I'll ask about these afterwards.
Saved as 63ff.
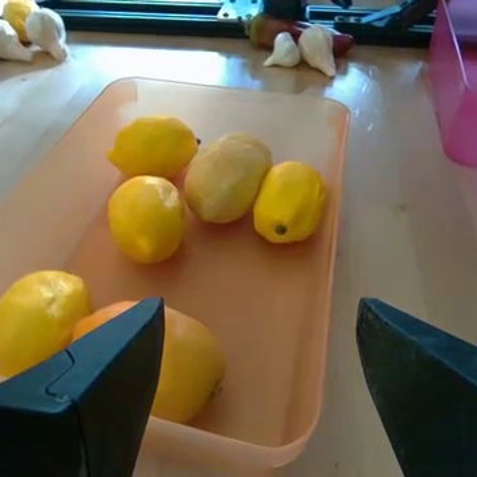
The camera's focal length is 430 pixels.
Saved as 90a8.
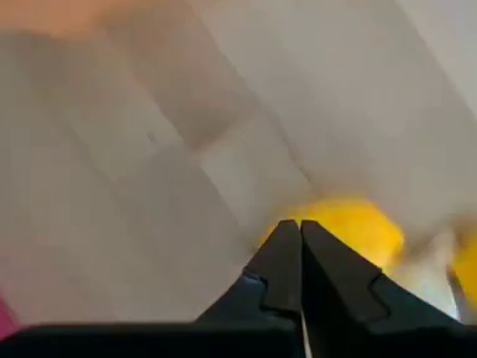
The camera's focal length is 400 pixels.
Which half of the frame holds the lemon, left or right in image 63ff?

Left.

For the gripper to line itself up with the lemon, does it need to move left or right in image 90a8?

Right.

